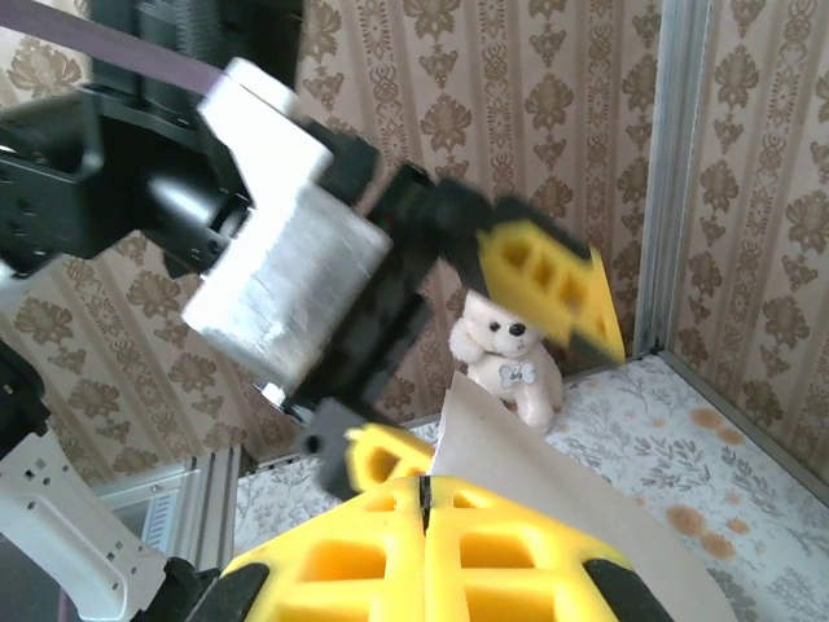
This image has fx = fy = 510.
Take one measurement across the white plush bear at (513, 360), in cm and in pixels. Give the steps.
Real size ≈ 21.0 cm
Edges: (460, 317), (563, 401)
Size in pixels = √((563 − 460)² + (401 − 317)²) = 133 px
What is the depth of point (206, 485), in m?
0.759
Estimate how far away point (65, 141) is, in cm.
19.5
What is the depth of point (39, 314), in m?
0.645
